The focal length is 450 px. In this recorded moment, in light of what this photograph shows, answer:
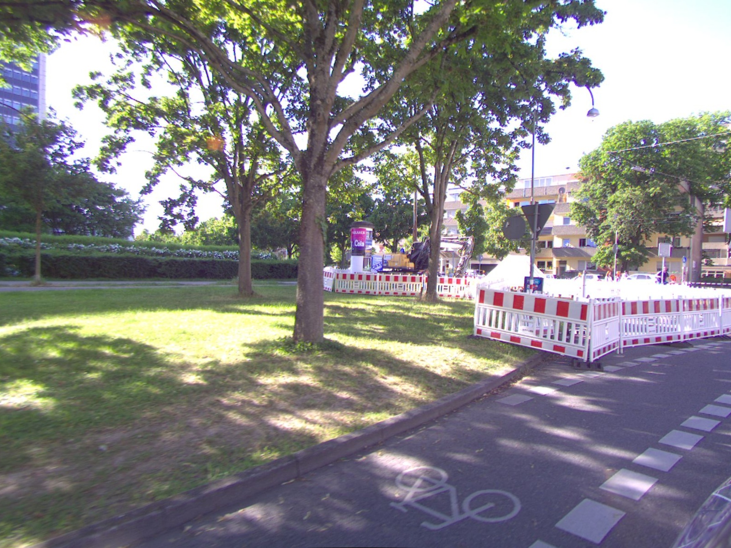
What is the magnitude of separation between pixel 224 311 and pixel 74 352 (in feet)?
18.5

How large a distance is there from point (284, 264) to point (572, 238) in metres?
40.9

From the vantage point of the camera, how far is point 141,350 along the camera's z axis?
6964 millimetres

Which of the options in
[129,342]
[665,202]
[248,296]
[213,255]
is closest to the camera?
[129,342]

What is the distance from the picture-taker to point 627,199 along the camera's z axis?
46.1m

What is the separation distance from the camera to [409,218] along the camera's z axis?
135 feet

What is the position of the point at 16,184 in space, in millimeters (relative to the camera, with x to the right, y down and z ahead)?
(-13680, -3388, 17656)

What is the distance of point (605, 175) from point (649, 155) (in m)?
5.93

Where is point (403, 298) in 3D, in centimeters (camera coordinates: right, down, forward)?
(156, 98, 1870)

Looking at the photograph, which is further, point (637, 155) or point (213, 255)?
point (637, 155)

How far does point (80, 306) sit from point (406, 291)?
42.9ft

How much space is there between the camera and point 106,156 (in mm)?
16480

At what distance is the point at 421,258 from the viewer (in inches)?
1192

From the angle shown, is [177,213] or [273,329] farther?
[177,213]

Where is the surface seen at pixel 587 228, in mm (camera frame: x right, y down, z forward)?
(27236, -5408, 55778)

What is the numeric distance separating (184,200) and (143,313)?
9.50 m

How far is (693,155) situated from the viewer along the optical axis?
145 feet

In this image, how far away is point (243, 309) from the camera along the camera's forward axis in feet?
41.3

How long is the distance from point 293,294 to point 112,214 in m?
26.3

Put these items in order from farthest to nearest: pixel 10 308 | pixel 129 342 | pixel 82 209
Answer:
1. pixel 82 209
2. pixel 10 308
3. pixel 129 342

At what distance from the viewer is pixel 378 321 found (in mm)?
10790

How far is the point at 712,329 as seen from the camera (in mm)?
10755
